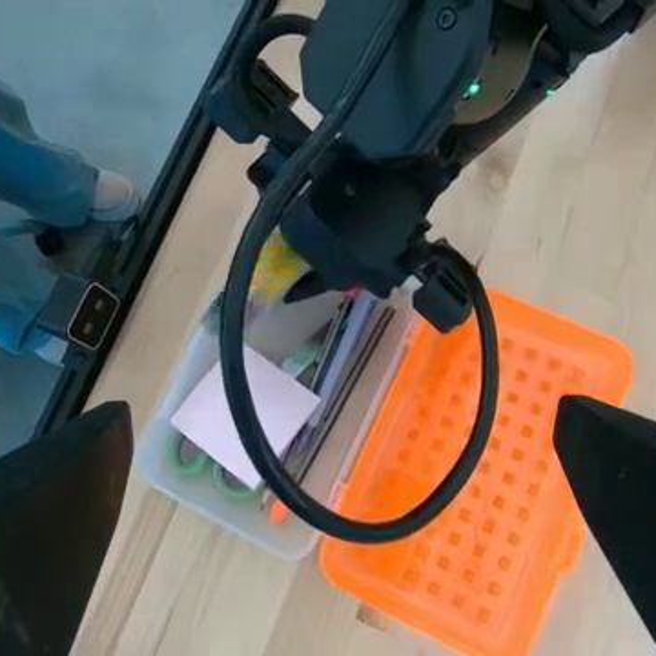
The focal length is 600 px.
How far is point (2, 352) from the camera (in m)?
1.31
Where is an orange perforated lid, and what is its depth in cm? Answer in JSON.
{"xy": [461, 582], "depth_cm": 38.0}
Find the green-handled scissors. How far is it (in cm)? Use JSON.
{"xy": [194, 461], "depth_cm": 41.1}
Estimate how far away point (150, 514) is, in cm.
42.0
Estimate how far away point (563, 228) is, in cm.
43.9
